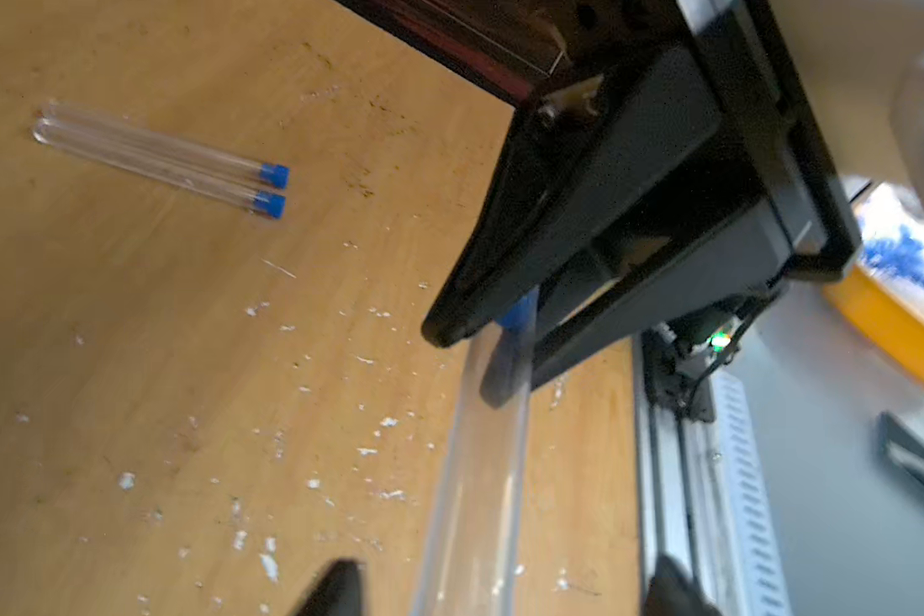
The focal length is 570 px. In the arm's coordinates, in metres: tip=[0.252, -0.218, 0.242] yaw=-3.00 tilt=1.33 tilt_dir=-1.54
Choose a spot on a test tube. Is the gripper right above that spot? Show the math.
Test tube: at (83, 140)
Spot straight below the gripper: (492, 588)
Gap right in the image ≈ -0.217 m
Gap up in the image ≈ 0.313 m
Image right, in the arm's axes = (cos(yaw), sin(yaw)) = (cos(-3.00), sin(-3.00)) = (-0.990, -0.141)
Image up, in the arm's axes = (-sin(yaw), cos(yaw)) = (0.141, -0.990)
Move = gap right · image right + gap up · image up = -0.217 · (-0.990, -0.141) + 0.313 · (0.141, -0.990) = (0.259, -0.279) m
Goal = tip + move = (0.252, -0.218) + (0.259, -0.279) = (0.511, -0.497) m
Distance to move = √(0.259² + (-0.279)²) = 0.381 m
Lined up (within 0.02 m)? 0.381 ≥ 0.02, so no
